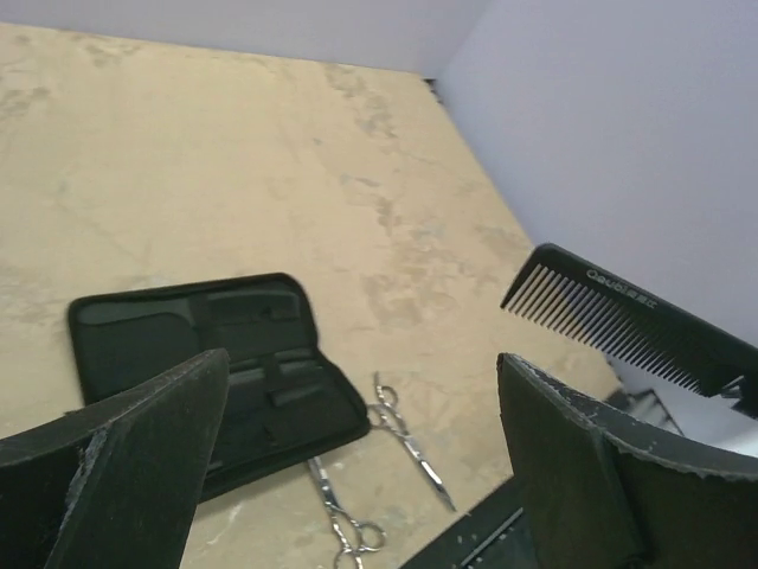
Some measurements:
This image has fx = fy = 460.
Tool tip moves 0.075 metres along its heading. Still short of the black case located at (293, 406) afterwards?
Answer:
yes
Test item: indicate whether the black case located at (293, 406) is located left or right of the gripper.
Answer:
left
